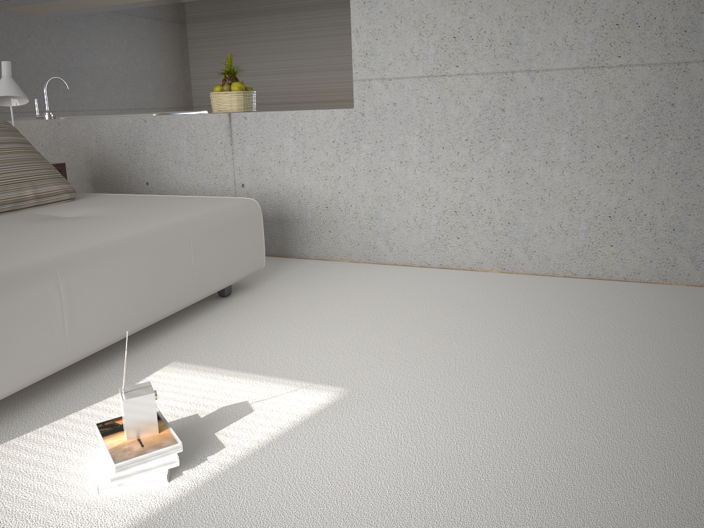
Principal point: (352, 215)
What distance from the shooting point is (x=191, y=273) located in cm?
296

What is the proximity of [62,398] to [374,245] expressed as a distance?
2.18 m

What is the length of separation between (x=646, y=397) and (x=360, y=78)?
248 centimetres

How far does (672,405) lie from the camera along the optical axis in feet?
6.70

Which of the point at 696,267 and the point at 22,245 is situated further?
the point at 696,267

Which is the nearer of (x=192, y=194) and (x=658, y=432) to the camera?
(x=658, y=432)

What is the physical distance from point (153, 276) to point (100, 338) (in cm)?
37

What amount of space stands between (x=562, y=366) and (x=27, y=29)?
6.58 meters

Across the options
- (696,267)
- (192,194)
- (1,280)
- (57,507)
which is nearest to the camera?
(57,507)

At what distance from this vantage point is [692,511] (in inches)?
60.0

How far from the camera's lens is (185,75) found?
29.7ft

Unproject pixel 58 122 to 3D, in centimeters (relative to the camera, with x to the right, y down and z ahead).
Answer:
(-236, -74, 488)

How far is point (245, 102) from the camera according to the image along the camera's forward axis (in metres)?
4.58

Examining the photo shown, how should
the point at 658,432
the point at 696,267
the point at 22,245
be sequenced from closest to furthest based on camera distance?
the point at 658,432, the point at 22,245, the point at 696,267

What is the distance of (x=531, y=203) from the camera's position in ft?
11.7

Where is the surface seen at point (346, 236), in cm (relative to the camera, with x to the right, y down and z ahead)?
(-4, 14, 407)

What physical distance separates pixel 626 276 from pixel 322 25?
5926 millimetres

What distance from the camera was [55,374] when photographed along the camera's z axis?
2474 mm

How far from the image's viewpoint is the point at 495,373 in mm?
2331

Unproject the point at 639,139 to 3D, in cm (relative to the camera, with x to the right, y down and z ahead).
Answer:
(155, -41, 328)

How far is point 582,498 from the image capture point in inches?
62.5

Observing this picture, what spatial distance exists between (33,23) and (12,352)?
5735 mm
